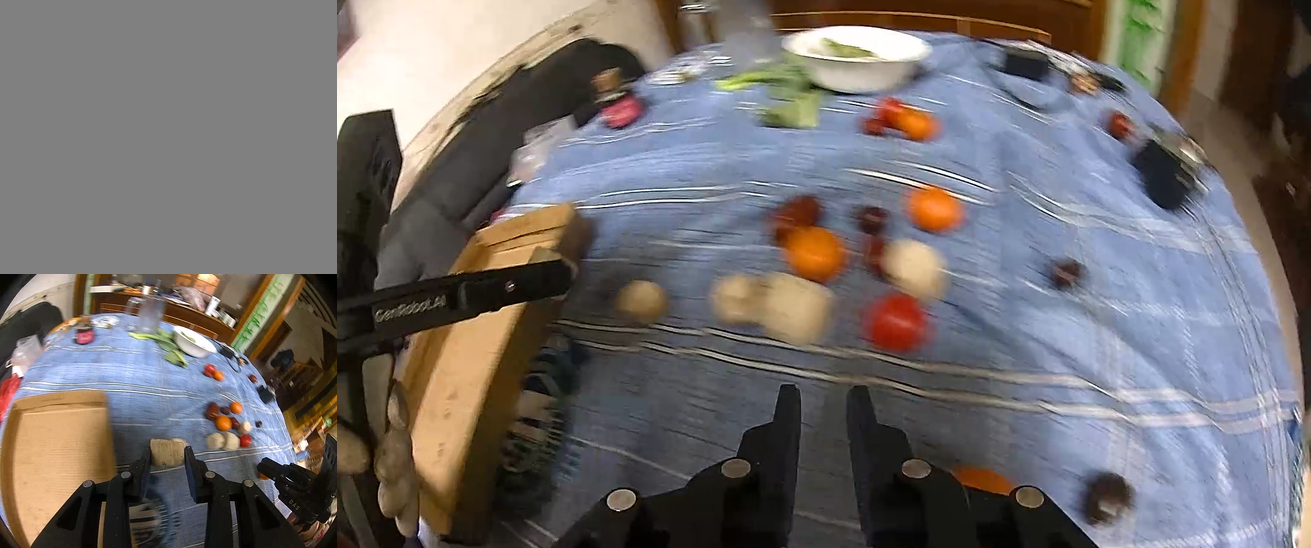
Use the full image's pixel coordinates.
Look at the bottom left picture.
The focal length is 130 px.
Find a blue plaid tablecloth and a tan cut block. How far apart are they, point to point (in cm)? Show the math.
Blue plaid tablecloth: pixel (147, 384), depth ≈ 26.0 cm
Tan cut block: pixel (167, 452), depth ≈ 10.6 cm
Offset in the image plane ≈ 10.5 cm
Depth offset = 26.0 - 10.6 = 15.4 cm
Distance = √(offset in the image plane² + depth offset²) = √(10.5² + 15.4²) = 18.6 cm
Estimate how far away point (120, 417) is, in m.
0.204
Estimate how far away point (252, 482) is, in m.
0.062
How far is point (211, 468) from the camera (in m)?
0.205
